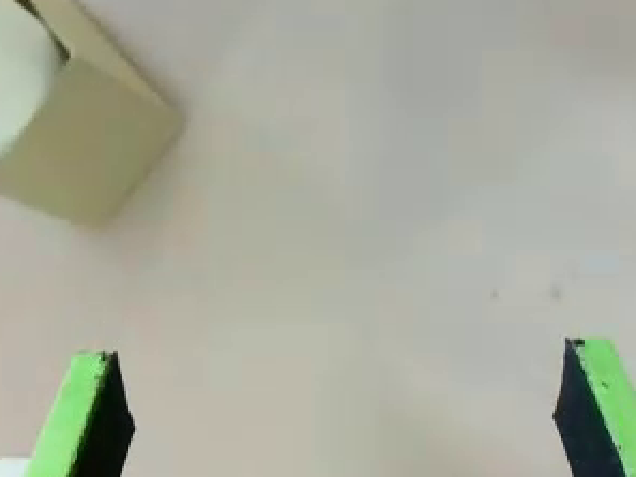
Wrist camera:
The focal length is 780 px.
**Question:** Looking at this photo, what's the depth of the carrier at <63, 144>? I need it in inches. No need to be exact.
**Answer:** Roughly 15 in

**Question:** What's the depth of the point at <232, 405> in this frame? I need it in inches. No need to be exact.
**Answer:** Roughly 15 in

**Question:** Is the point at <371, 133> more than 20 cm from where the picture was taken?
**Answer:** Yes

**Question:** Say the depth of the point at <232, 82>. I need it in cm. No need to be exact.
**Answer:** Roughly 41 cm

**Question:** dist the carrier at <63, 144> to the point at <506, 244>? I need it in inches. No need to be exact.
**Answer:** Roughly 9 in

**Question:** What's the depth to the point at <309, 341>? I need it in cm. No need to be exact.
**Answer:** Roughly 36 cm

